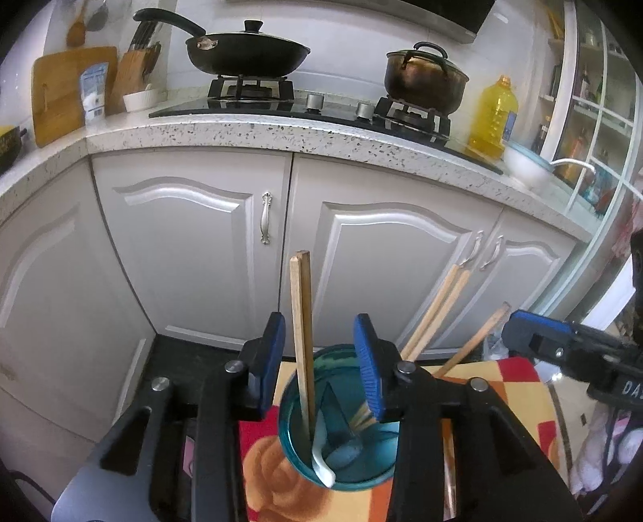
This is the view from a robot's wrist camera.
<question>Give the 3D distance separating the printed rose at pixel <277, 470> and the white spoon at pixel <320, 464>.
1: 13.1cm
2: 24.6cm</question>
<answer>1</answer>
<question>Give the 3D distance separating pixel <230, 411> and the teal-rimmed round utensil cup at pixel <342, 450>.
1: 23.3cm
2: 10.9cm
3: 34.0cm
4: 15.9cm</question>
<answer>4</answer>
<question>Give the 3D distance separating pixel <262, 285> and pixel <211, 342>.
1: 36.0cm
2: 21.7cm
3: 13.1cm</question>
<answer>1</answer>
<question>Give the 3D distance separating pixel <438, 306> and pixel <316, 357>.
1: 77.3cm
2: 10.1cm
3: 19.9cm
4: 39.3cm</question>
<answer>2</answer>
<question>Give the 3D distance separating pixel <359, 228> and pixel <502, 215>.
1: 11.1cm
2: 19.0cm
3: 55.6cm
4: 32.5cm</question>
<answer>4</answer>
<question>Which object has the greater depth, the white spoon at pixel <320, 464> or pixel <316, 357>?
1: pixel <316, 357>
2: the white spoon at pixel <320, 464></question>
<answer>1</answer>
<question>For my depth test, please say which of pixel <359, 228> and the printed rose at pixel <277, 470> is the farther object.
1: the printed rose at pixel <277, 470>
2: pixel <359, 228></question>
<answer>2</answer>
